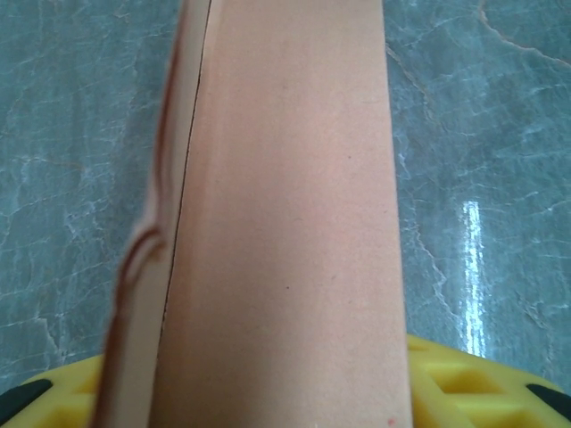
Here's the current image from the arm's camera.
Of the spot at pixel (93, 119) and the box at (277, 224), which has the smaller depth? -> the box at (277, 224)
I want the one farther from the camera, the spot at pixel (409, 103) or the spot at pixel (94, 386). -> the spot at pixel (409, 103)
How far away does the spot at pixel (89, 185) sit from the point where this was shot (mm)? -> 181 millimeters
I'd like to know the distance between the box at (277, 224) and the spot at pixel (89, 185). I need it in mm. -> 157 millimeters
